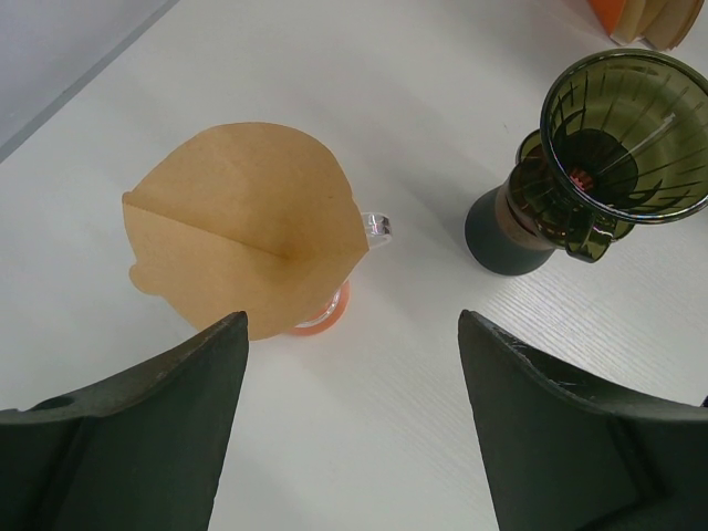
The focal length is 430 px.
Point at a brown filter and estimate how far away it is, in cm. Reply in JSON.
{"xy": [245, 221], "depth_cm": 24.9}
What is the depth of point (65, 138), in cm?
46.4
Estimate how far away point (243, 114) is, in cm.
46.8
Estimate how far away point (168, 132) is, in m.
0.465
